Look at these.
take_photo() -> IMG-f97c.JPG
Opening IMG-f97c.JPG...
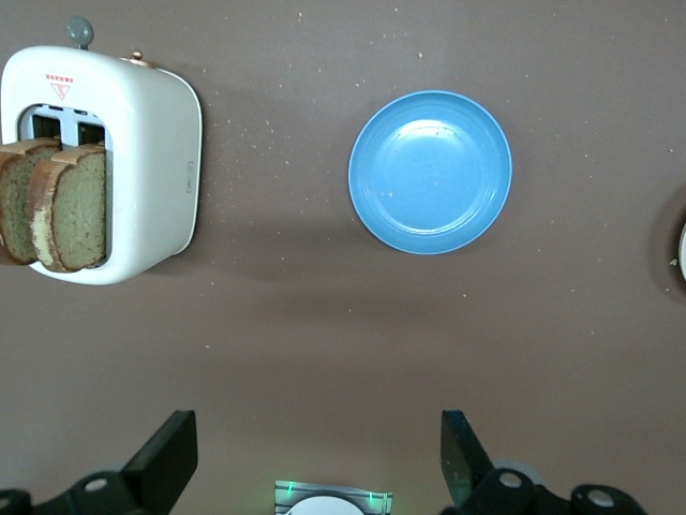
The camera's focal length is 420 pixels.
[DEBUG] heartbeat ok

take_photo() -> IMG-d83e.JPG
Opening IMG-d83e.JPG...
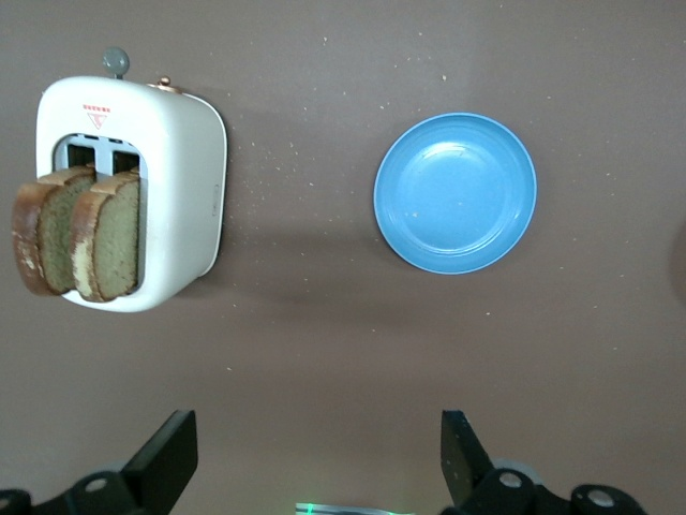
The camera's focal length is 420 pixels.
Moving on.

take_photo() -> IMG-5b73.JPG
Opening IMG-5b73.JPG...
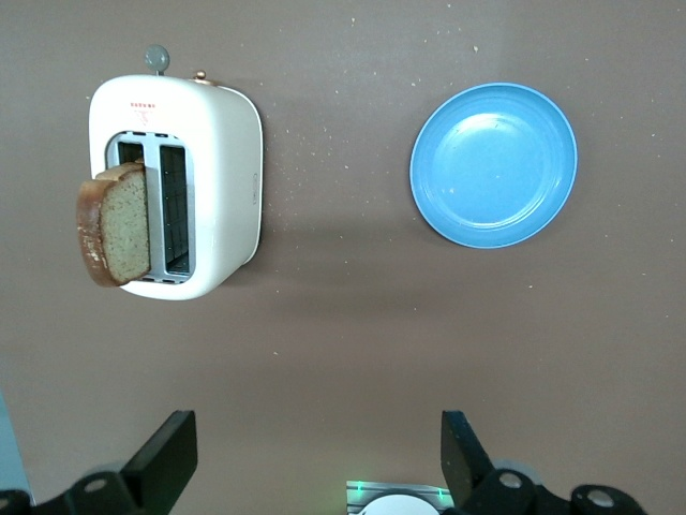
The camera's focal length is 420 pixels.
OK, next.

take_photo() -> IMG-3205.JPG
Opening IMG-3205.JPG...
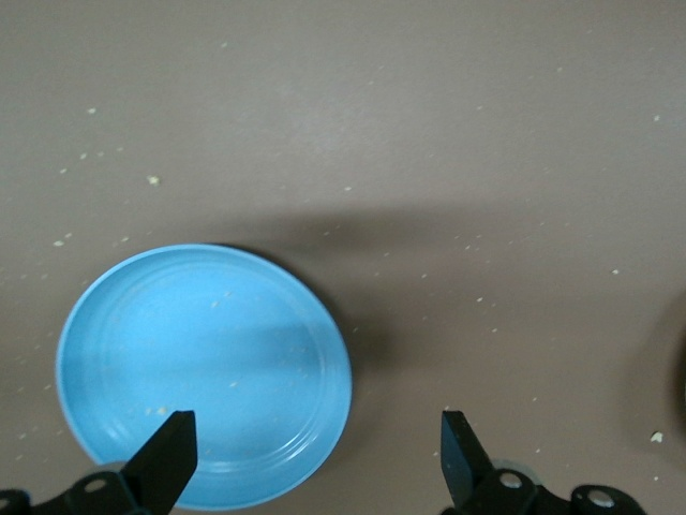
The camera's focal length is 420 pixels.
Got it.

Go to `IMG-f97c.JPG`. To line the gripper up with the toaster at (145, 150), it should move 18.2 centimetres to the left and 14.7 centimetres up.
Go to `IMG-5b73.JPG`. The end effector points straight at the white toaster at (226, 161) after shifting 10.9 centimetres to the left and 14.0 centimetres up.
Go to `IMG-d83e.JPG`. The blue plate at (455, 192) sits 41.8 centimetres from the gripper's fingertips.
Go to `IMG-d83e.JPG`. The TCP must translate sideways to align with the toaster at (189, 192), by 14.9 centimetres to the left.
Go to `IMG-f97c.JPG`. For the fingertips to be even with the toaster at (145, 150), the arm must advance 24.2 centimetres.
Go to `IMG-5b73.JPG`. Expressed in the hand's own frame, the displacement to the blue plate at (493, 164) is 19.3 centimetres to the right, 15.3 centimetres up and 36.8 centimetres forward.
